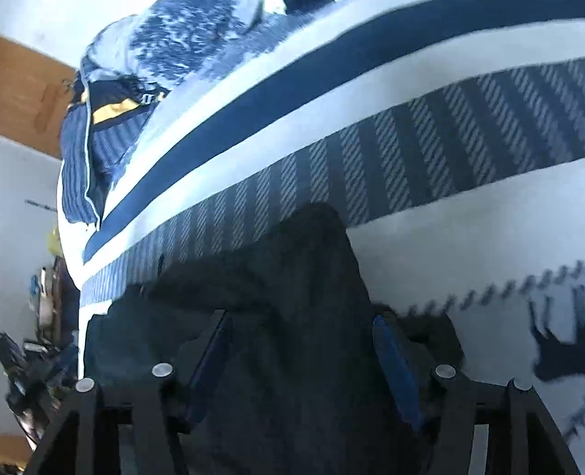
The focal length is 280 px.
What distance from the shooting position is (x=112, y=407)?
57 millimetres

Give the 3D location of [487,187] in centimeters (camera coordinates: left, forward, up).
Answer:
(-12.6, 14.7, 3.3)

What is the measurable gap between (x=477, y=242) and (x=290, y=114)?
0.749ft

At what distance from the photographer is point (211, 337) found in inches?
3.71

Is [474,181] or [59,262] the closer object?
[474,181]

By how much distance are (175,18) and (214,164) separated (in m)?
0.395

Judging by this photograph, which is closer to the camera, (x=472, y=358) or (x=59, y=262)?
(x=472, y=358)

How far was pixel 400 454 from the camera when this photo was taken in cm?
11.0

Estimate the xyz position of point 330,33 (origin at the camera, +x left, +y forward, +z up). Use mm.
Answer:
(-48, 291, 264)

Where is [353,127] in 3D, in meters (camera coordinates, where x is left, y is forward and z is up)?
(-0.052, 0.228, 0.096)

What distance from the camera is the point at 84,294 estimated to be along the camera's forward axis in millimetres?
711

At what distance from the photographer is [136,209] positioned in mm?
502

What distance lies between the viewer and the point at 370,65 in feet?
0.778

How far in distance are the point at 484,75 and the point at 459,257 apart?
156 mm

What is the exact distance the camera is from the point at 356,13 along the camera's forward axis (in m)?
0.274

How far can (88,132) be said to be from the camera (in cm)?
63.9

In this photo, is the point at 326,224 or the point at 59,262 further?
the point at 59,262

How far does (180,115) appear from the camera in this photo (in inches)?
19.64

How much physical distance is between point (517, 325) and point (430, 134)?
5.71 inches

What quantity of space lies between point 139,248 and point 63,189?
644 mm

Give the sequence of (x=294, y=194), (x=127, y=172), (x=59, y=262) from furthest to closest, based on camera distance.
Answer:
1. (x=59, y=262)
2. (x=127, y=172)
3. (x=294, y=194)

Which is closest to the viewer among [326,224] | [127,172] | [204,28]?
[326,224]

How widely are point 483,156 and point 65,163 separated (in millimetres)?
1055
